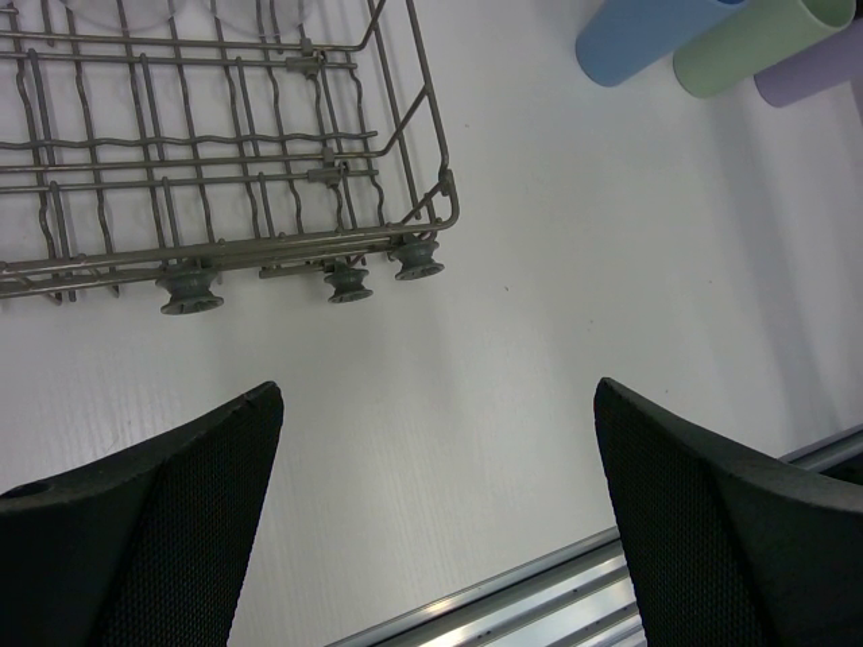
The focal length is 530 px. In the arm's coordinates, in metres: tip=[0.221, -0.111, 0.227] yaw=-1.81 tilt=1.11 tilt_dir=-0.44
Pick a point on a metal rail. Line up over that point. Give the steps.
Metal rail: pixel (567, 580)
Going straight down, the gripper lands at: (314, 415)
Error right in the image ≈ 0.195 m
Error up in the image ≈ -0.123 m
Image right, in the arm's axes = (cos(yaw), sin(yaw)) = (cos(-1.81), sin(-1.81)) = (-0.237, -0.972)
Image up, in the arm's axes = (-sin(yaw), cos(yaw)) = (0.972, -0.237)
Move = error right × image right + error up × image up = 0.195 × (-0.237, -0.972) + (-0.123) × (0.972, -0.237) = (-0.166, -0.160) m
Target = tip + move = (0.221, -0.111) + (-0.166, -0.160) = (0.055, -0.271) m
Distance to move = √((-0.166)² + (-0.160)²) = 0.231 m
Already lined up (within 0.02 m)? 0.231 ≥ 0.02, so no
